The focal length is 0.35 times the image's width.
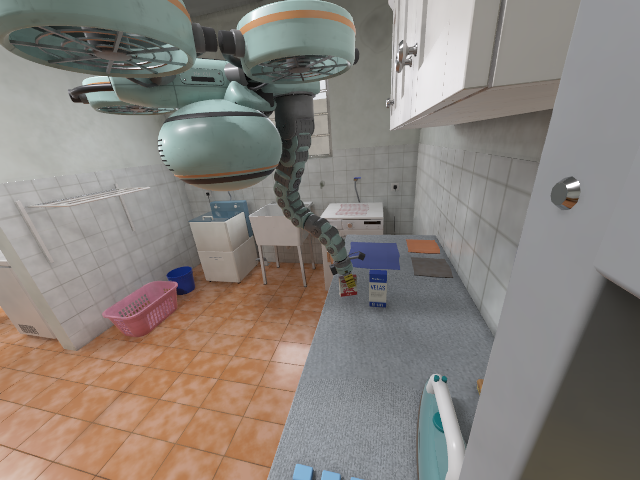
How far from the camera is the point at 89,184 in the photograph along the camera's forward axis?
7.125ft

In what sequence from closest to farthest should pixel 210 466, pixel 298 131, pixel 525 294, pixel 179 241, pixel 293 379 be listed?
pixel 525 294 < pixel 298 131 < pixel 210 466 < pixel 293 379 < pixel 179 241

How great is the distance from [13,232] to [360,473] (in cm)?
264.6

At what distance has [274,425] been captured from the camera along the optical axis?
4.640 feet

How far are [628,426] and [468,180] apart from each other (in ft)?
4.007

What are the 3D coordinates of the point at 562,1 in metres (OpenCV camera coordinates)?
(0.161, -0.158, 0.159)

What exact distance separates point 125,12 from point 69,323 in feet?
9.095

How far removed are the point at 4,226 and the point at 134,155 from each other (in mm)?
1228

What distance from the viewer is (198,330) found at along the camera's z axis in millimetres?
2220

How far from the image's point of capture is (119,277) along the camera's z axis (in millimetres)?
2435

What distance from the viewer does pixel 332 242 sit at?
917 mm

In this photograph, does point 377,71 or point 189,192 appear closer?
point 377,71

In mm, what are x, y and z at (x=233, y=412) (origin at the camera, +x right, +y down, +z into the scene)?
(-542, 1081, 1503)

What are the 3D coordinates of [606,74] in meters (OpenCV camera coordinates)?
(0.057, -0.033, 0.048)

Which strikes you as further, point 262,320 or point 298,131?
point 262,320

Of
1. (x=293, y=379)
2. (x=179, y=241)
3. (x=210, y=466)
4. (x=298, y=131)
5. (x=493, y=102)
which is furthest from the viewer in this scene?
(x=179, y=241)

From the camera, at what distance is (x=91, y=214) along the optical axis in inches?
86.21

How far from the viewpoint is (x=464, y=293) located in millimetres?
1050

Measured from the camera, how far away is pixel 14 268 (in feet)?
5.974

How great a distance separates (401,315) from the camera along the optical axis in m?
0.953

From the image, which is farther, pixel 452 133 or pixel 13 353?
pixel 13 353

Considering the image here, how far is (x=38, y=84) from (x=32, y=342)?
2.256 m

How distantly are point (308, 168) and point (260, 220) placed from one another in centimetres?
84.1
